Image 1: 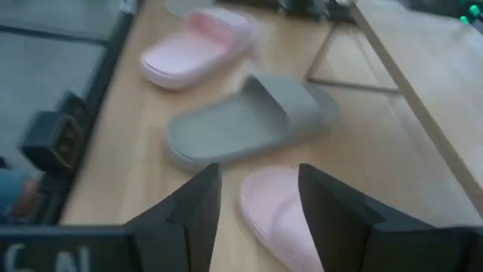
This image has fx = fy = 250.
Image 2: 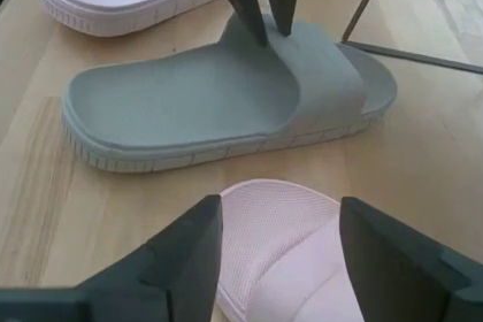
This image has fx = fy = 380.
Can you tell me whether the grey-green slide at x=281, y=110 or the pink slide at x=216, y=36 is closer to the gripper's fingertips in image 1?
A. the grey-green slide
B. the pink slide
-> A. the grey-green slide
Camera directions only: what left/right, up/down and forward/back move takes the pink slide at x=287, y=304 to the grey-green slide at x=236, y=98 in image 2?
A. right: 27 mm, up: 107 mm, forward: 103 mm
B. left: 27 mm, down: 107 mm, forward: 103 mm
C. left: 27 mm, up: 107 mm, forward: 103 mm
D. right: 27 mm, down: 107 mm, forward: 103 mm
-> C. left: 27 mm, up: 107 mm, forward: 103 mm
